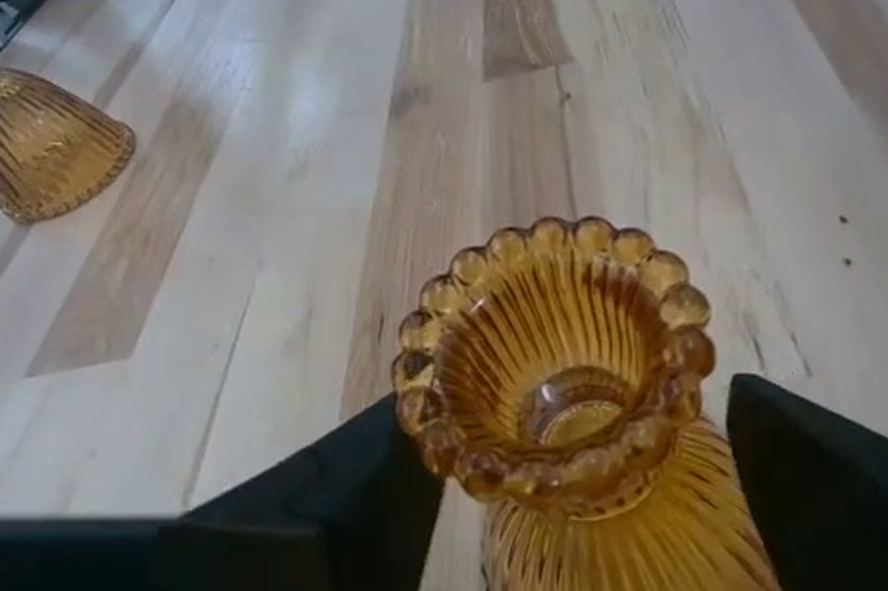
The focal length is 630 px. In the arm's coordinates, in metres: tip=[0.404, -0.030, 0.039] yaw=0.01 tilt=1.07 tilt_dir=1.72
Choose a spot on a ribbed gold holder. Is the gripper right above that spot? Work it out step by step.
Ribbed gold holder: at (45, 145)
Spot straight below the gripper: (596, 399)
Gap right in the image ≈ -0.245 m
Gap up in the image ≈ 0.173 m
Image right, in the arm's axes = (cos(yaw), sin(yaw)) = (cos(0.01), sin(0.01)) = (1.000, 0.010)
Image up, in the arm's axes = (-sin(yaw), cos(yaw)) = (-0.010, 1.000)
Move = gap right · image right + gap up · image up = -0.245 · (1.000, 0.010) + 0.173 · (-0.010, 1.000) = (-0.247, 0.171) m
Target = tip + move = (0.404, -0.030) + (-0.247, 0.171) = (0.157, 0.141) m
Distance to move = √((-0.247)² + 0.171²) = 0.300 m
Lined up (within 0.02 m)? 0.300 ≥ 0.02, so no
